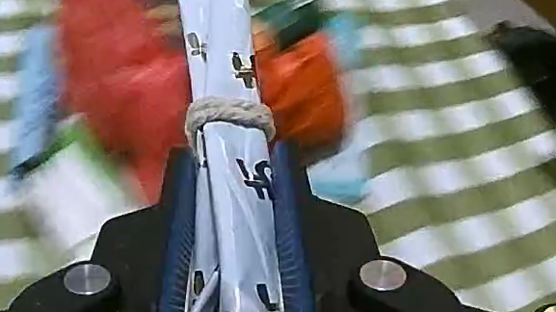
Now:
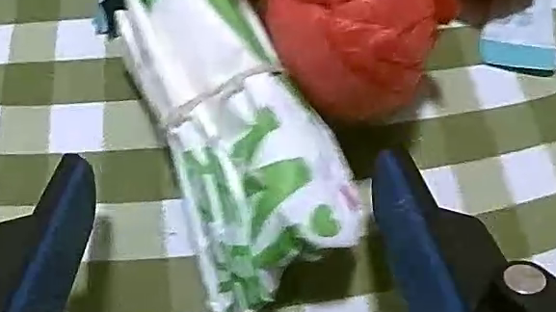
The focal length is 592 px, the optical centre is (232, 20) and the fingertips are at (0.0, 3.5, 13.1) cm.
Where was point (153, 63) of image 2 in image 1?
[52, 217]
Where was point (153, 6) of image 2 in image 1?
[43, 174]
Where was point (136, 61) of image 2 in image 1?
[40, 214]
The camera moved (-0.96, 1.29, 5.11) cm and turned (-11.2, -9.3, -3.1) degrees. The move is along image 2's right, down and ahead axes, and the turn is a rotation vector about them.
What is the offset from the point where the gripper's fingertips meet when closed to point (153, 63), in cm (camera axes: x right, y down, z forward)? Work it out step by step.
Same point in image 1: (52, 217)
Lens distortion: too large to triangulate
Depth by eye ≈ 13.1 cm
Right of the camera = (x - centre x) * depth / focal length = (153 - 232) * 13.1 / 592 = -1.7 cm
Down from the camera = (y - centre y) * depth / focal length = (63 - 20) * 13.1 / 592 = 1.0 cm
From the fingertips = (right, down, depth) - fingertips = (-1.7, 1.0, 13.1) - (0.0, 3.5, 13.1) = (-1.7, -2.5, 0.0) cm
Between the fingers? no
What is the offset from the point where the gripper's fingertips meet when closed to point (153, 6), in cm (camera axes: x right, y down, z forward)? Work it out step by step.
Same point in image 1: (43, 174)
Lens distortion: too large to triangulate
Depth by eye ≈ 14.0 cm
Right of the camera = (x - centre x) * depth / focal length = (153 - 232) * 14.0 / 592 = -1.9 cm
Down from the camera = (y - centre y) * depth / focal length = (6 - 20) * 14.0 / 592 = -0.3 cm
From the fingertips = (right, down, depth) - fingertips = (-1.9, -0.3, 14.0) - (0.0, 3.5, 13.1) = (-1.9, -3.8, 0.9) cm
Between the fingers? no
